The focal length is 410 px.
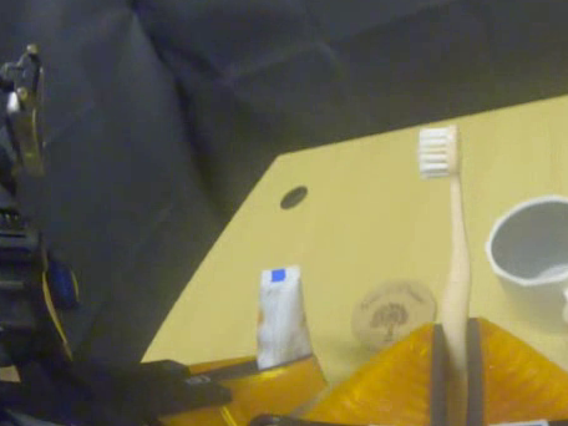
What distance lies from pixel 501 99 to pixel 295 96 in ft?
1.37

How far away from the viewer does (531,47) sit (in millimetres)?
444

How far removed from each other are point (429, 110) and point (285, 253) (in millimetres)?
373

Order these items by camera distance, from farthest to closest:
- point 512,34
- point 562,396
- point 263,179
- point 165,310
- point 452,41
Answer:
point 165,310 > point 263,179 > point 452,41 > point 512,34 > point 562,396

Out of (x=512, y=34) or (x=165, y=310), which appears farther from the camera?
(x=165, y=310)

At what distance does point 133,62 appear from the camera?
854 millimetres

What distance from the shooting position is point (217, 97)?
3.036 feet

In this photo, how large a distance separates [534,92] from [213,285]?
1.969 ft

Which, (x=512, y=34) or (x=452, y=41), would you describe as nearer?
(x=512, y=34)

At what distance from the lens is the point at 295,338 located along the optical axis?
0.787 ft

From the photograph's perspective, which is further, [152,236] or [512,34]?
[152,236]

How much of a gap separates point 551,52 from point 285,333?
539mm

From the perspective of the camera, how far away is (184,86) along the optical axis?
0.94 meters

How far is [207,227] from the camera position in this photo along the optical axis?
102.4 cm

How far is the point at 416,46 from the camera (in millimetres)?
559

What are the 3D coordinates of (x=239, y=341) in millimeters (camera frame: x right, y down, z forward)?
(-67, 178, 475)

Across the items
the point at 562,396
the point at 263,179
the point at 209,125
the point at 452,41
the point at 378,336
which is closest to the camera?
the point at 562,396

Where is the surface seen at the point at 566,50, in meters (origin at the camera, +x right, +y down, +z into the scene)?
(0.383, -0.258, 0.412)

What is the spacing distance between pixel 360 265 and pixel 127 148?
72.9 cm

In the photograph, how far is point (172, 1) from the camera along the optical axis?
0.79 m

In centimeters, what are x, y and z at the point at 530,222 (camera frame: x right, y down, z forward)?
(17.5, 1.3, 25.0)

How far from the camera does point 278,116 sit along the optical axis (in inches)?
34.17

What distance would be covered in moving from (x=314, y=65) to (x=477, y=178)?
42.7cm
